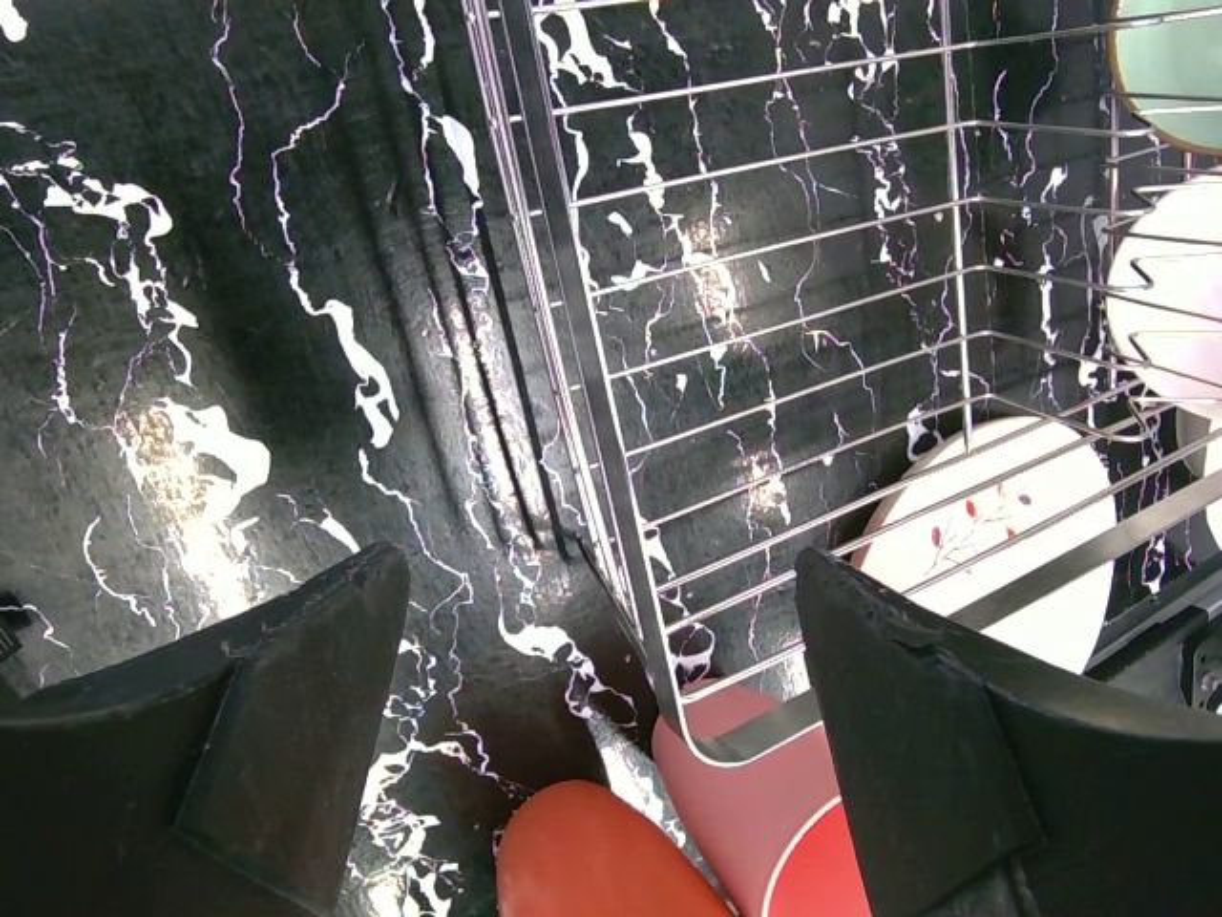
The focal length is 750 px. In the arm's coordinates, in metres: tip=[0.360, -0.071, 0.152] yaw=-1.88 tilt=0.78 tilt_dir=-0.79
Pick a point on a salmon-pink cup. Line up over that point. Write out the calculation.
Salmon-pink cup: at (766, 822)
Where the gripper would land: (446, 449)
Offset right in the picture ~ 0.087 m
Offset up in the picture ~ -0.121 m
Picture right, in the arm's axes = (cos(yaw), sin(yaw)) = (cos(-1.88), sin(-1.88)) = (-0.304, -0.953)
Picture up, in the arm's axes = (-sin(yaw), cos(yaw)) = (0.953, -0.304)
Move = offset right * picture right + offset up * picture up = 0.087 * (-0.304, -0.953) + (-0.121) * (0.953, -0.304) = (-0.142, -0.046) m
Target = tip + move = (0.360, -0.071) + (-0.142, -0.046) = (0.218, -0.117) m
Length of the move = sqrt((-0.142)**2 + (-0.046)**2) = 0.149 m
Already lined up (within 0.02 m)? 0.149 >= 0.02, so no
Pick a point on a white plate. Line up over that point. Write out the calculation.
White plate: at (1054, 629)
Where the gripper would land: (446, 449)
Offset right in the picture ~ 0.354 m
Offset up in the picture ~ -0.127 m
Picture right, in the arm's axes = (cos(yaw), sin(yaw)) = (cos(-1.88), sin(-1.88)) = (-0.304, -0.953)
Picture up, in the arm's axes = (-sin(yaw), cos(yaw)) = (0.953, -0.304)
Move = offset right * picture right + offset up * picture up = 0.354 * (-0.304, -0.953) + (-0.127) * (0.953, -0.304) = (-0.229, -0.299) m
Target = tip + move = (0.360, -0.071) + (-0.229, -0.299) = (0.131, -0.370) m
Length of the move = sqrt((-0.229)**2 + (-0.299)**2) = 0.377 m
Already lined up (within 0.02 m)? 0.377 >= 0.02, so no
